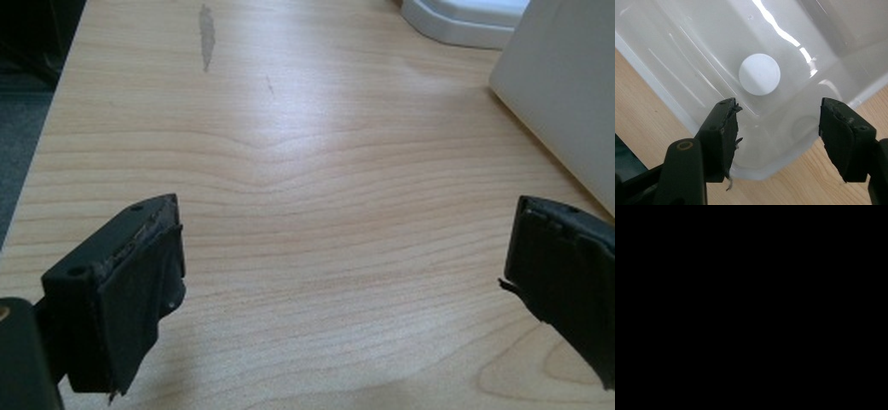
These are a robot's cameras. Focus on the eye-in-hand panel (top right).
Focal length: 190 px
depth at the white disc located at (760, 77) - 184 millimetres
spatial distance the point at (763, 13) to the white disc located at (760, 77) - 95 millimetres
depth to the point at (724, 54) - 235 millimetres
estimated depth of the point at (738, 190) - 257 millimetres
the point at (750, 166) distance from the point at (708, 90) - 139 millimetres
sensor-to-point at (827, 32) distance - 224 millimetres
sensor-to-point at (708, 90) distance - 240 millimetres
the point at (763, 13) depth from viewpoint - 227 millimetres
